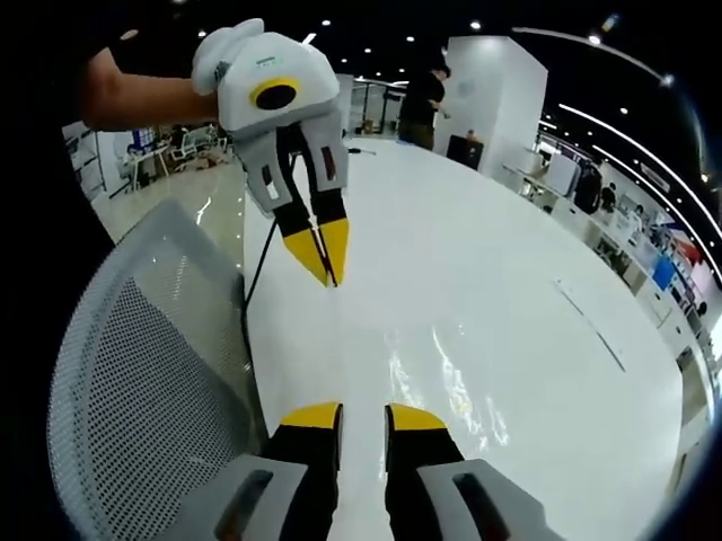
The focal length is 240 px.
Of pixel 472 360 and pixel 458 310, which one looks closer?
pixel 472 360

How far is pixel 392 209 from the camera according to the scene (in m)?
0.54

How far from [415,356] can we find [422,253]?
215 millimetres

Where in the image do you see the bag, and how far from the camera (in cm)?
(452, 382), 23.3 cm

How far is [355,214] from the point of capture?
0.49m

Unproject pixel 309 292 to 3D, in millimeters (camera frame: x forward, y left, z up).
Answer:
(312, 69, -5)

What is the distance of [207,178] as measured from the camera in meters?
3.01

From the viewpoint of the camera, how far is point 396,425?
8.6cm

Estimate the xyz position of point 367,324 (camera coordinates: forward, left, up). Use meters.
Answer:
(0.283, -0.007, -0.042)

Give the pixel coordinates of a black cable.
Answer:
(256, 276)

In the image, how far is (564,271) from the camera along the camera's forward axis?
0.45 meters

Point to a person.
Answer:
(423, 108)

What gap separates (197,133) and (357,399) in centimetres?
539.1

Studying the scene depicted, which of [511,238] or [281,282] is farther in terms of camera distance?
[511,238]

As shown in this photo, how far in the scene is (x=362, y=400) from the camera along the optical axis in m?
0.21

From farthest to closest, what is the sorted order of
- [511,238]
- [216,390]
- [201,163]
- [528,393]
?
[201,163]
[511,238]
[528,393]
[216,390]

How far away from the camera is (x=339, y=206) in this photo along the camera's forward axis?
15.8 centimetres

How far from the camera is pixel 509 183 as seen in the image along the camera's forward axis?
217.1cm

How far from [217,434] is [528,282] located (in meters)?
0.53

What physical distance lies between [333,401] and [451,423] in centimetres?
12.0
